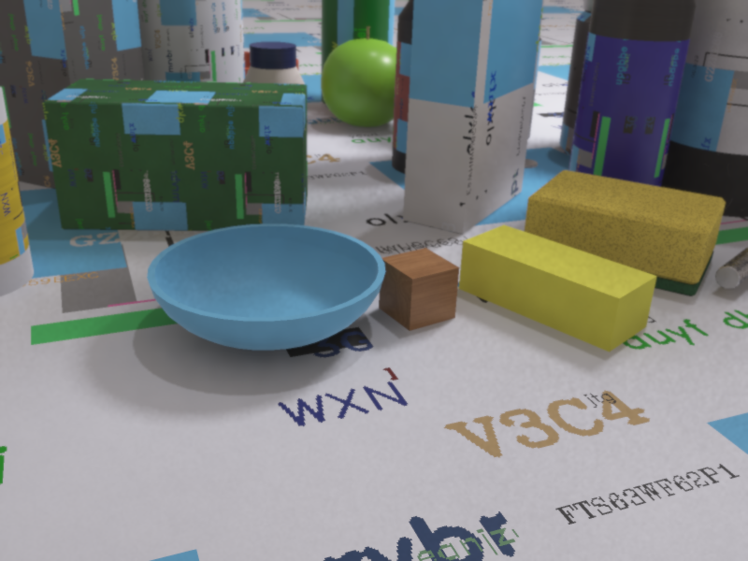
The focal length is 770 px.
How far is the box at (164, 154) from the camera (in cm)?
40.9
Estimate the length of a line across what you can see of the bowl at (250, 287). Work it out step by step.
Actual span ≈ 9.2 cm
Edge pixels: (150, 287), (381, 287)
Span in pixels = 381 − 150 = 231 px
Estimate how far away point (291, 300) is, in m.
0.350
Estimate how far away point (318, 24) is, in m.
1.285
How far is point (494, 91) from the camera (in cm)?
42.8
